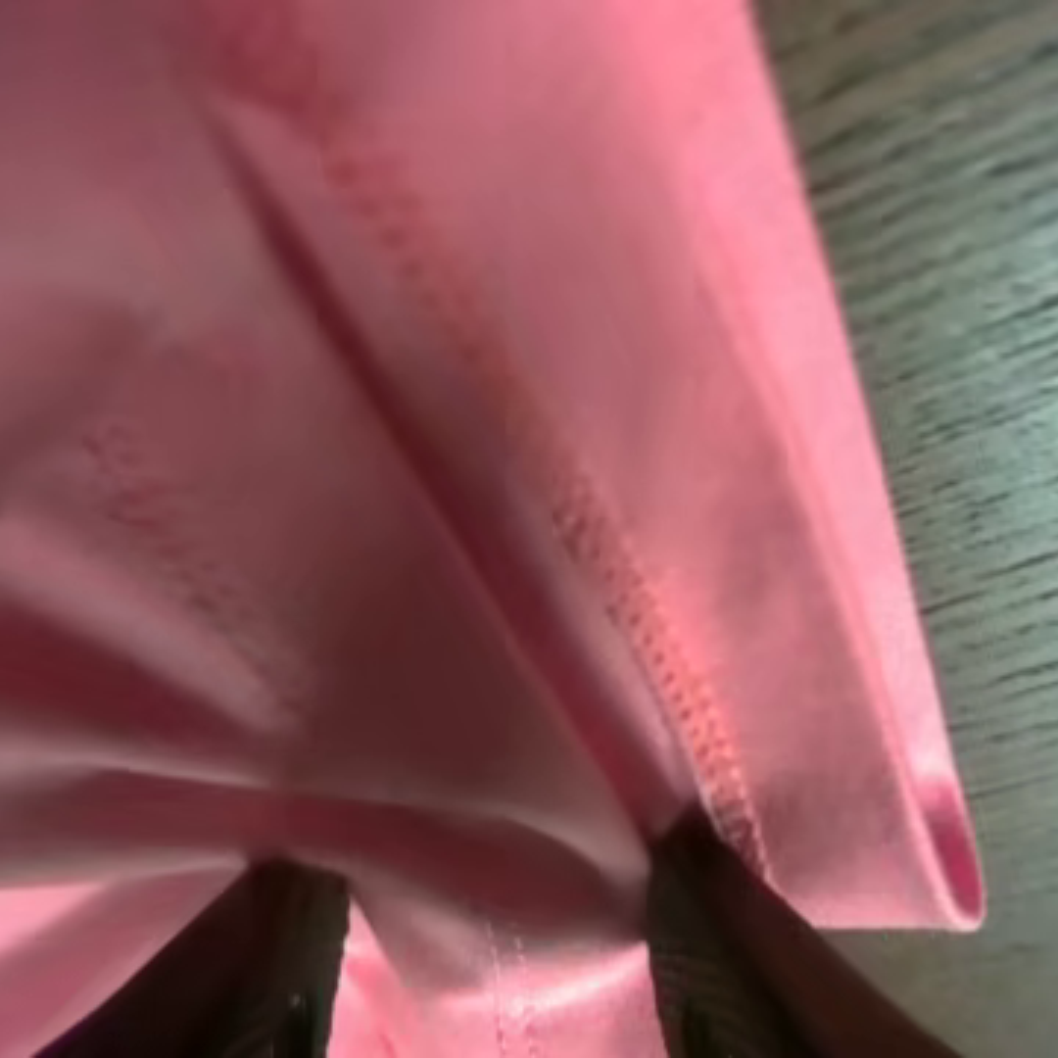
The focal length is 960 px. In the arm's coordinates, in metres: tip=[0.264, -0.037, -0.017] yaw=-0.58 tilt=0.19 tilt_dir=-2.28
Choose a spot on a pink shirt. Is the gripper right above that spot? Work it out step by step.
Pink shirt: pixel (227, 483)
Where the gripper would land: (495, 875)
Gap right in the image ≈ -0.020 m
Gap up in the image ≈ 0.045 m
Image right, in the arm's axes = (cos(yaw), sin(yaw)) = (cos(-0.58), sin(-0.58)) = (0.836, -0.548)
Image up, in the arm's axes = (-sin(yaw), cos(yaw)) = (0.548, 0.836)
Move = gap right * image right + gap up * image up = -0.020 * (0.836, -0.548) + 0.045 * (0.548, 0.836) = (0.008, 0.049) m
New position = tip + move = (0.264, -0.037) + (0.008, 0.049) = (0.272, 0.012) m
Length of the move = sqrt(0.008^2 + 0.049^2) = 0.050 m
Lined up (within 0.02 m)? 0.050 >= 0.02, so no
